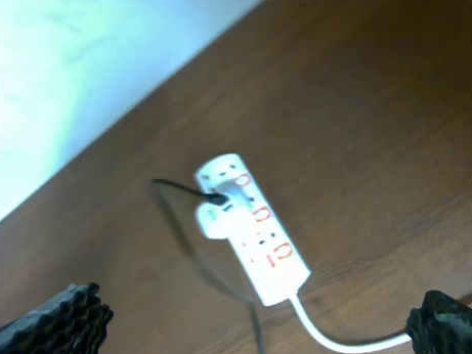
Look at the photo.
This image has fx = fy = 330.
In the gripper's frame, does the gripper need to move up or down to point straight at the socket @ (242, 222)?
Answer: down
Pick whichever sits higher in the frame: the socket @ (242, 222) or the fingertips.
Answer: the socket @ (242, 222)
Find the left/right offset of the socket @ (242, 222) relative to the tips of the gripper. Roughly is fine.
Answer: left by 3 centimetres
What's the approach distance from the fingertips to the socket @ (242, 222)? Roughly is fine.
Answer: 29 centimetres
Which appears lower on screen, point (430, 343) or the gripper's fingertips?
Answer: point (430, 343)
